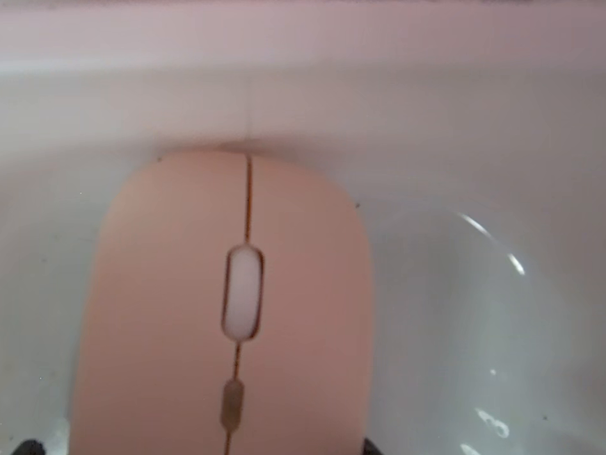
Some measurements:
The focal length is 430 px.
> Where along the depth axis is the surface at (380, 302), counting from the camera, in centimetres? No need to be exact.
It's 11 centimetres away.
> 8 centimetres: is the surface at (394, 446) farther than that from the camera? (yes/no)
yes
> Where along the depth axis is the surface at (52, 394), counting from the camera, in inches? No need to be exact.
Around 4 inches.
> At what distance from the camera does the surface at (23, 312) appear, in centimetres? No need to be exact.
About 9 centimetres from the camera.
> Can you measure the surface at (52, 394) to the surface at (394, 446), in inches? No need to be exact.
It comes to 3 inches.
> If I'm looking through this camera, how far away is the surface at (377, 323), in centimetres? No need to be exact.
It's 11 centimetres away.
